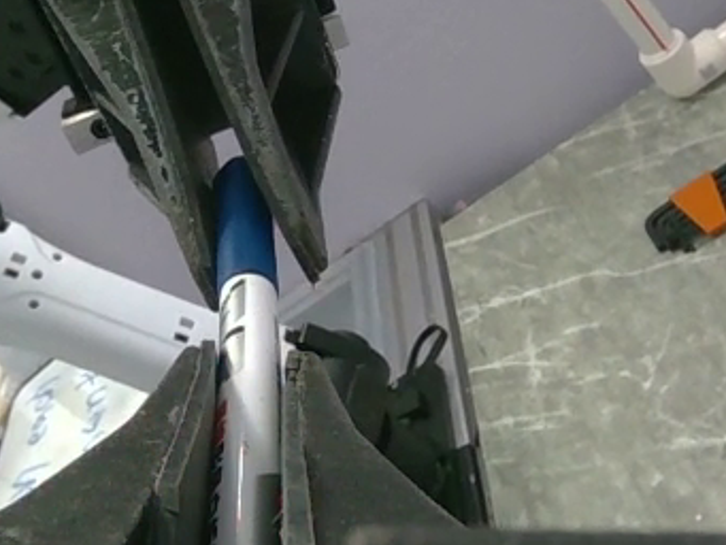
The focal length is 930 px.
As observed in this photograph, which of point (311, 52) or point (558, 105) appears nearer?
point (311, 52)

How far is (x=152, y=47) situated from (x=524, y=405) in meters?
0.487

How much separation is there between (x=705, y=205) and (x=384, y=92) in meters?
0.275

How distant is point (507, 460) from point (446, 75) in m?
0.318

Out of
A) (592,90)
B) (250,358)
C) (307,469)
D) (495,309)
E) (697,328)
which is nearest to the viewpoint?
(307,469)

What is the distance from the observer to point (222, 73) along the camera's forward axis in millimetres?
177

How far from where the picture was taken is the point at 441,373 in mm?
688

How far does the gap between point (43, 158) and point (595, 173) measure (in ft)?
1.510

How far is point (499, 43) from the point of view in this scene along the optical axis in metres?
0.740

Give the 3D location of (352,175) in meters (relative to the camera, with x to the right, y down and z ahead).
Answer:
(-0.011, -0.086, 0.822)

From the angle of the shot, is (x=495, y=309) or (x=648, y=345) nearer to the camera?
(x=648, y=345)

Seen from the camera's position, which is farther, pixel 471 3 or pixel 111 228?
pixel 111 228

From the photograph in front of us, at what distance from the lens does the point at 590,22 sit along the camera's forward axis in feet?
2.397

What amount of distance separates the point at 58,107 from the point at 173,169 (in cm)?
62.7

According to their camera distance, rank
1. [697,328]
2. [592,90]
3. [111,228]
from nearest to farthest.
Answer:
1. [697,328]
2. [592,90]
3. [111,228]

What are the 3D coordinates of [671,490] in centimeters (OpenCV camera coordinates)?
(16.8, 11.9, 52.3)

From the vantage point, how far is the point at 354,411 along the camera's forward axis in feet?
1.813

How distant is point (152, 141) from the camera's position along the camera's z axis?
17.9 centimetres

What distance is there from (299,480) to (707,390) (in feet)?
1.631

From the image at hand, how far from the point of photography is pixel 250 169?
0.185m

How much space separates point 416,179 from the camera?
32.55 inches

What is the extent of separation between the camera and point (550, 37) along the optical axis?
73.8 centimetres

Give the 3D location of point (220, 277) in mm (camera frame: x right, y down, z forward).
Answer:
(-26, 1, 166)
